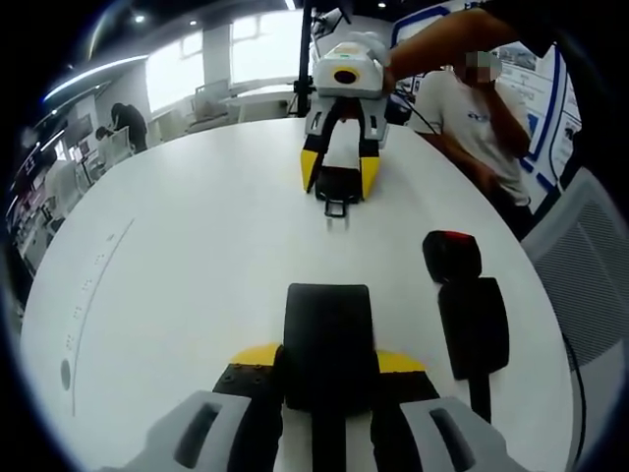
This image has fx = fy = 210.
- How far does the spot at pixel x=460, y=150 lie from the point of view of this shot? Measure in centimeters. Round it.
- 60 centimeters
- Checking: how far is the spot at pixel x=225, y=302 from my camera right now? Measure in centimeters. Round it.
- 14 centimeters
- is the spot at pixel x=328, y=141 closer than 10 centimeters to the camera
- Nope
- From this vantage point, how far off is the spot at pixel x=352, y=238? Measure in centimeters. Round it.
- 19 centimeters
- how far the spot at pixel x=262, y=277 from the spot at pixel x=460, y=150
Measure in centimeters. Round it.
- 83 centimeters
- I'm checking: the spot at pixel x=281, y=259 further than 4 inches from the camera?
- Yep
